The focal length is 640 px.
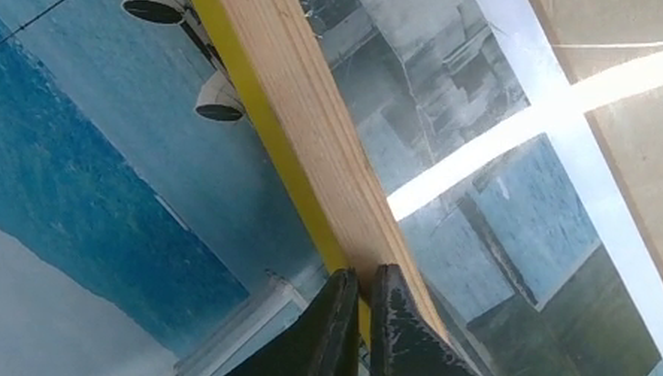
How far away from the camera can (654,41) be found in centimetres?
20.7

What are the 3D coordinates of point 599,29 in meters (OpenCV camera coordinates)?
(0.086, -0.051, 0.195)

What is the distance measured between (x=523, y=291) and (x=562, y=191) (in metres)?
0.03

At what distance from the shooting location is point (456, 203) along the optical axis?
18.1 centimetres

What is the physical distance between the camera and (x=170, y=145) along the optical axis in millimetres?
146

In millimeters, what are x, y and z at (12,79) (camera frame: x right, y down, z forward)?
(-62, -21, 131)

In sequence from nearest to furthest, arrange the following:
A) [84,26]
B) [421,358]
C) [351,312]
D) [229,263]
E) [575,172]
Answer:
[421,358], [351,312], [84,26], [229,263], [575,172]

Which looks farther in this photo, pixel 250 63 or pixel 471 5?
pixel 471 5

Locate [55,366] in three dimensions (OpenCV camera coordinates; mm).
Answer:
(-59, 38, 146)

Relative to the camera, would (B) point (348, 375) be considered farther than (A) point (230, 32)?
No

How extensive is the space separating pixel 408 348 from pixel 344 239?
5.3 cm

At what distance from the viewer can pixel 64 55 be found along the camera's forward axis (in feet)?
0.44

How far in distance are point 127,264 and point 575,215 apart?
13.6cm

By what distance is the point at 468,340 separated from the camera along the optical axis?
0.634 feet

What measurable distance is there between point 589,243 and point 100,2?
0.16 meters

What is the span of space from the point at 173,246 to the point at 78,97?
38 mm

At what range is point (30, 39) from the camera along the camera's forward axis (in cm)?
13.1

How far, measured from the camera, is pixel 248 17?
0.12 metres

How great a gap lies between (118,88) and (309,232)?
0.05m

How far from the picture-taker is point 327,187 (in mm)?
138

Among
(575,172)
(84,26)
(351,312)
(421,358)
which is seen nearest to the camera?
(421,358)

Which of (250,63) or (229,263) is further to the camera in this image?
(229,263)

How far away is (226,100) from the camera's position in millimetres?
149
